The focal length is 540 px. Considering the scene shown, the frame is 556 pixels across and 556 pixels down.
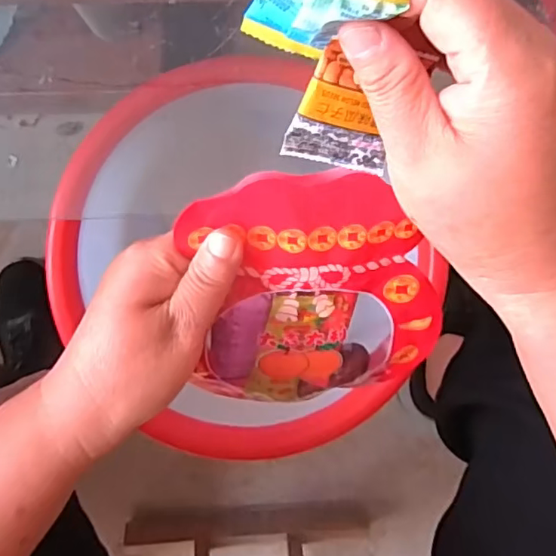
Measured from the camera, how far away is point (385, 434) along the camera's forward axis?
2.659ft

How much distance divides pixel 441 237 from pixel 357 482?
2.169ft

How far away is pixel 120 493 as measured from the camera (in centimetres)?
78.1

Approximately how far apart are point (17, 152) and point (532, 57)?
733 mm

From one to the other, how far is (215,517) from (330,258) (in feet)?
1.98

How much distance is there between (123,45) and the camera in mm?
602

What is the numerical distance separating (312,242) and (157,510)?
65.6 cm

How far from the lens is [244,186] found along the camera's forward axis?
0.794ft

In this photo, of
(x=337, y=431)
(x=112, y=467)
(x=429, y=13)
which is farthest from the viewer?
(x=112, y=467)

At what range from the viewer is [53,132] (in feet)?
2.35

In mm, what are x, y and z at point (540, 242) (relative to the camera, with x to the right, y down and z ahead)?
(95, -15, 201)

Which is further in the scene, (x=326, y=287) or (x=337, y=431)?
(x=337, y=431)

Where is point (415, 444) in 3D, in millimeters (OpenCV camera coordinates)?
(189, 220, 817)

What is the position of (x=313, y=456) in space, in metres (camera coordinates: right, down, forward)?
(0.047, 0.237, 0.815)

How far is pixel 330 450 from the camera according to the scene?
2.666 ft

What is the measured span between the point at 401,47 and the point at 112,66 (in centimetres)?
54.6

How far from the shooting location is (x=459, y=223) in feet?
0.66

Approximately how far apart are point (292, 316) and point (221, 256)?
0.06m

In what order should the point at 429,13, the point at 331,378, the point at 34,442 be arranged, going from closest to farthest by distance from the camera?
the point at 429,13 → the point at 34,442 → the point at 331,378

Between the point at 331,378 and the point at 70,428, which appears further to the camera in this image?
the point at 331,378

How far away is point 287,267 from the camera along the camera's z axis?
27.3cm

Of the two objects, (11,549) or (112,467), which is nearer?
(11,549)

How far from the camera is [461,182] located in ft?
0.62
